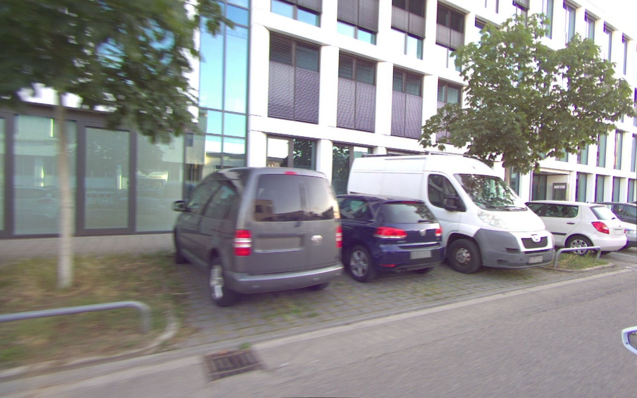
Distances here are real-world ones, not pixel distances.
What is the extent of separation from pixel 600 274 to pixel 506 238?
2.55 m

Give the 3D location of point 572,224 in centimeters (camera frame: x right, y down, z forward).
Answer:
(712, 62, 924)

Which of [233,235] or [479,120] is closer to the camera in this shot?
[233,235]

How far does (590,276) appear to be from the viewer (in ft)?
21.5

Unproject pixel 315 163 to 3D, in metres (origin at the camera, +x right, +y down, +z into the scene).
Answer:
(-0.23, -1.40, 12.49)

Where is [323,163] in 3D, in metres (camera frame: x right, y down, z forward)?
(0.08, -1.37, 12.29)

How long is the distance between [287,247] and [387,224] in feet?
6.73

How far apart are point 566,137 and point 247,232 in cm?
801

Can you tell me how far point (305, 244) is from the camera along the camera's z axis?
4225mm

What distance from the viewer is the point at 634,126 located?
2620 cm

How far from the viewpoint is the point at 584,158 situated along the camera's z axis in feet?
75.8

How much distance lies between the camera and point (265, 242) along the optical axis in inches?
158

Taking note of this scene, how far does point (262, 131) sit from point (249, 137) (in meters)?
0.59

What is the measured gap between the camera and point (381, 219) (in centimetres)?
548

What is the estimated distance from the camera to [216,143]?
35.1 feet

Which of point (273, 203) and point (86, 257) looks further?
point (86, 257)

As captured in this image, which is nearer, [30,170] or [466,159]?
[466,159]

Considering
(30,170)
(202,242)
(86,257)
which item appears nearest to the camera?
(202,242)

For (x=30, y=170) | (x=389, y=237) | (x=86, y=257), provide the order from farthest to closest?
(x=30, y=170) → (x=86, y=257) → (x=389, y=237)

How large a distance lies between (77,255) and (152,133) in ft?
9.31

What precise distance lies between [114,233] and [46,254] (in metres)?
2.72

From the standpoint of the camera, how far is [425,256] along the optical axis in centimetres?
555

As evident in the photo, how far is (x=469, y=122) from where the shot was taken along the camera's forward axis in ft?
27.0
